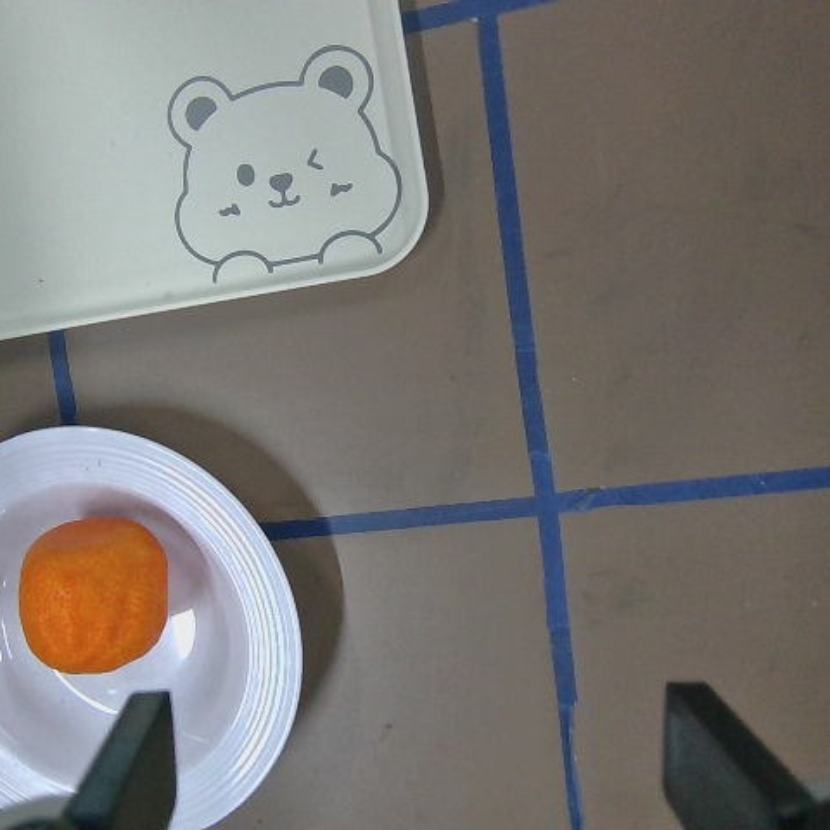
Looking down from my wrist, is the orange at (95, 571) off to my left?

yes

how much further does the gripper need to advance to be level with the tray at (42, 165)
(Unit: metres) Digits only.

0.278

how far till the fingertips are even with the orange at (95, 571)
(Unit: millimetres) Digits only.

214

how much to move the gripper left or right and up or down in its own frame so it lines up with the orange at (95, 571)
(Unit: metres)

left 0.134, down 0.040

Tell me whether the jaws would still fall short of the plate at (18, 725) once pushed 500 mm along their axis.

no

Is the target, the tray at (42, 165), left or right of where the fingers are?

left

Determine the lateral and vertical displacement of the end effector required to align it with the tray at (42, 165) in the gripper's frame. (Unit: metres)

left 0.176, up 0.159

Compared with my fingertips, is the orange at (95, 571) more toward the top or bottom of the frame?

top

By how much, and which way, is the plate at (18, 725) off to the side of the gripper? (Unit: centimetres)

left 19.8

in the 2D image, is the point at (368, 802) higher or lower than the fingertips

lower

